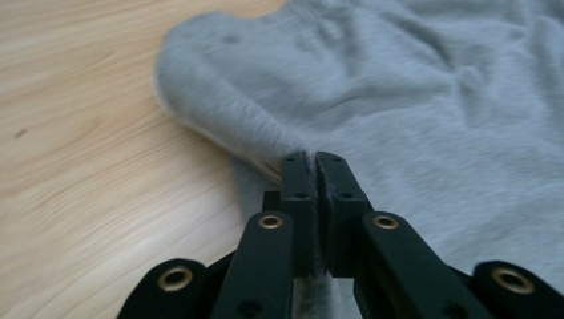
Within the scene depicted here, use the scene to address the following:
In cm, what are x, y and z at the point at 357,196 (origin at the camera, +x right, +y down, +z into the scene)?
(2.2, 1.1, 8.3)

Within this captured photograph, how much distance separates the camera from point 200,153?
7.27 inches

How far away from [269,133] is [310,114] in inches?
1.96

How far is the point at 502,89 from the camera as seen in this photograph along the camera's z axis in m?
0.220

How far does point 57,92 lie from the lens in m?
0.203

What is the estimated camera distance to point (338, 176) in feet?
0.316

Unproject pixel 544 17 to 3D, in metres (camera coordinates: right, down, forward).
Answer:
(0.244, -0.130, 0.265)

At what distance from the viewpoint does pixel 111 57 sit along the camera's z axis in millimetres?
223

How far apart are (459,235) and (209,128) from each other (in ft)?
0.515

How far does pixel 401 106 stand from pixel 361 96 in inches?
1.19

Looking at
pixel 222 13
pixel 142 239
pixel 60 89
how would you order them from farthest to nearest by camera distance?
pixel 222 13 > pixel 60 89 > pixel 142 239

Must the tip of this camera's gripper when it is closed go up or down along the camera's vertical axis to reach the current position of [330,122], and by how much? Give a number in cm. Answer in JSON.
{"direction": "up", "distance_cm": 3.1}

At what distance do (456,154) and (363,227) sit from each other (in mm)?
154

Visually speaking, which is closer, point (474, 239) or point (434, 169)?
point (474, 239)

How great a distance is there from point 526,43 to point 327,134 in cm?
21.2

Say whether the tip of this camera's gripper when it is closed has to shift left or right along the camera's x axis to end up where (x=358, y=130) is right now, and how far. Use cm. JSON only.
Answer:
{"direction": "right", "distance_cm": 4.1}

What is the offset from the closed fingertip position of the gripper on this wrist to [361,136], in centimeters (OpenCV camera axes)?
(4.3, -2.2, 7.8)

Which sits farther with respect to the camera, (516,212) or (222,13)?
(222,13)

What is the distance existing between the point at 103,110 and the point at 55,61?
6.7 cm

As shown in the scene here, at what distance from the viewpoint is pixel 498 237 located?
6.48 inches

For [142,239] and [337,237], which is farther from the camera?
[142,239]

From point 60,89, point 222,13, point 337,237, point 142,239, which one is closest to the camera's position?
point 337,237

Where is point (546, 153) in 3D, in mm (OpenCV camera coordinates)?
(180, -4, 194)

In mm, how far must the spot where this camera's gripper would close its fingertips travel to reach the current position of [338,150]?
77

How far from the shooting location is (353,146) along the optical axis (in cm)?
18.6

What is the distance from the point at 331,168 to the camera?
0.105 m

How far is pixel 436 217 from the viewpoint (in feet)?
0.551
